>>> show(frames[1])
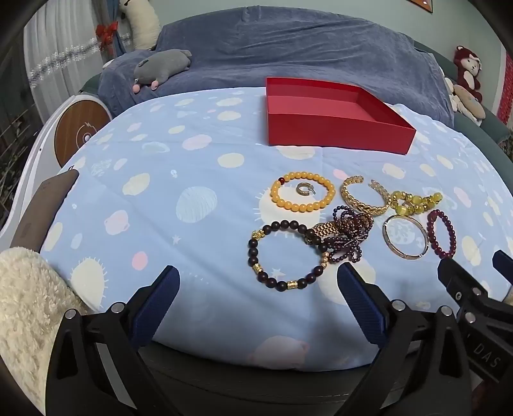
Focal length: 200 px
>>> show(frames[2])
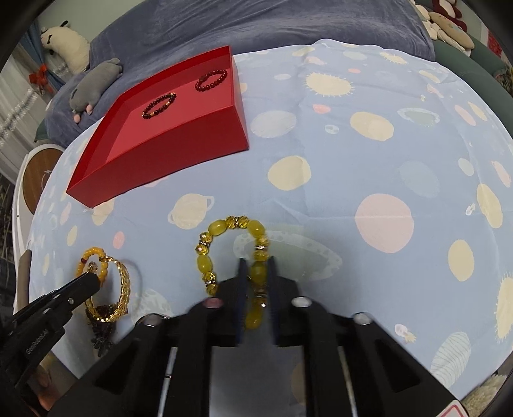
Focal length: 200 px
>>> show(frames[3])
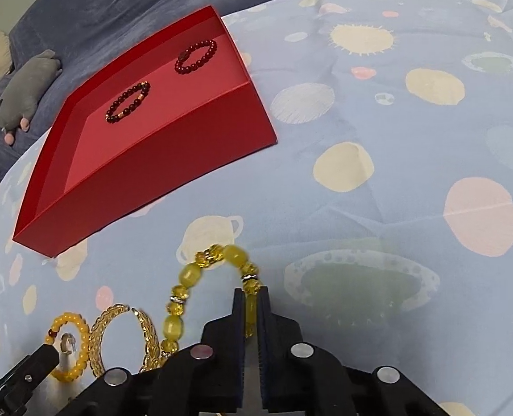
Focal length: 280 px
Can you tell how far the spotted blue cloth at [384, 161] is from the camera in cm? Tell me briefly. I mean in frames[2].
Maybe 14.0cm.
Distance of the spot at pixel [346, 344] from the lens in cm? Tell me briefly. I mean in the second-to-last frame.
It's roughly 6.3cm from the lens.
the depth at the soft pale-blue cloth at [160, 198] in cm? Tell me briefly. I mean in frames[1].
20.6cm.
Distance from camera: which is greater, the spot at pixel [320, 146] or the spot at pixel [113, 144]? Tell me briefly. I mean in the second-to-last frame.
The farther one is the spot at pixel [113, 144].
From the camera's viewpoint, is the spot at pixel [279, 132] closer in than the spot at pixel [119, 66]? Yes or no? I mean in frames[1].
yes
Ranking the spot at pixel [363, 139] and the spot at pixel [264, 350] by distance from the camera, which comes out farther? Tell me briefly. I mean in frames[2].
The spot at pixel [363, 139] is farther.
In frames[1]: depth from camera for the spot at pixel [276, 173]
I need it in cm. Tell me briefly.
Roughly 22.5cm.
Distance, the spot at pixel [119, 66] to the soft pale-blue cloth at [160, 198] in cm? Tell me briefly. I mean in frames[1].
Somewhere around 126.8cm.
